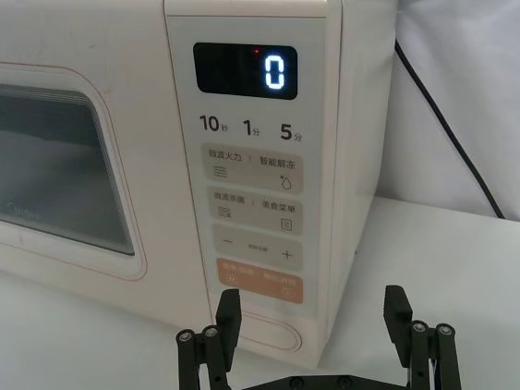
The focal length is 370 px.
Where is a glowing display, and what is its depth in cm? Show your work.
Location: (246, 72)
Edge pixels: (244, 95), (246, 45)
Size in pixels = √((246 - 244)² + (95 - 45)²) = 50 px
Physical size ≈ 2.3 cm
Distance from the camera = focal length × physical size / size in pixels = 370 × 2.3 / 50 = 17.0 cm
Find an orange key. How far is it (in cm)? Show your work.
Location: (261, 280)
Edge pixels: (217, 270), (302, 291)
Size in pixels = √((302 - 217)² + (291 - 270)²) = 88 px
Physical size ≈ 5.9 cm
Distance from the camera = focal length × physical size / size in pixels = 370 × 5.9 / 88 = 24.8 cm
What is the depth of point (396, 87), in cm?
42.6
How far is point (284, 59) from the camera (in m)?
0.163
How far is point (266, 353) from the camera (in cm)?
26.6
